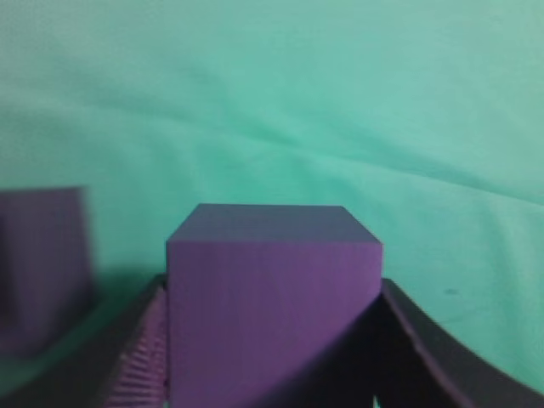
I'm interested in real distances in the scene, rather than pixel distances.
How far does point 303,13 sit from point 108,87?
132 millimetres

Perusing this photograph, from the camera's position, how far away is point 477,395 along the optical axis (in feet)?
0.217

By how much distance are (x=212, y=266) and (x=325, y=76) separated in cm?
19.7

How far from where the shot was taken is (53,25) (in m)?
0.263

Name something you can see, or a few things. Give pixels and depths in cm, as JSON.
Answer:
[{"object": "cube block", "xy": [273, 288], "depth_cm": 9.8}, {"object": "cube groove", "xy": [42, 267], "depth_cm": 20.2}]

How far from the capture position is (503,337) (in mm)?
281

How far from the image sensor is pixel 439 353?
3.16 inches

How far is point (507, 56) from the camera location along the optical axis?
0.874ft

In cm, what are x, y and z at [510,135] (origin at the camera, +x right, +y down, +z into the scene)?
(15.2, -3.4, 27.0)

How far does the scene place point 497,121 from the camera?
0.270 metres

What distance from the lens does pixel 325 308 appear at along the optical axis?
3.94 inches

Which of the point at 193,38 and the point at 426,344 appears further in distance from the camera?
the point at 193,38

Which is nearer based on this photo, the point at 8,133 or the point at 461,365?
the point at 461,365

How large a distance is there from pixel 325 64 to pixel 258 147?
6.8 centimetres

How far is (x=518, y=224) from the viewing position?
27.5 centimetres

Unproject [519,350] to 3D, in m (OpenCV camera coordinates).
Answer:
(0.165, 0.109, 0.281)

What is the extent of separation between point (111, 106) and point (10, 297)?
0.128 metres
